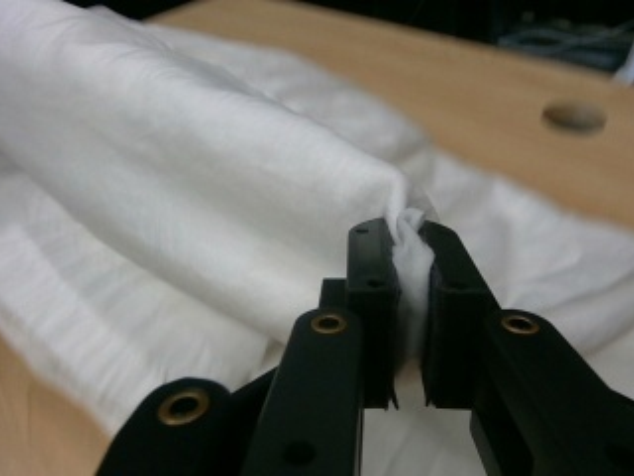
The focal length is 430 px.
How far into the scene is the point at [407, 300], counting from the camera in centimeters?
8.5
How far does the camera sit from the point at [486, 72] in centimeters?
40.3
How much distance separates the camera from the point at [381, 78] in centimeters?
41.4
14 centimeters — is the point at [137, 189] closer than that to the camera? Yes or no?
no
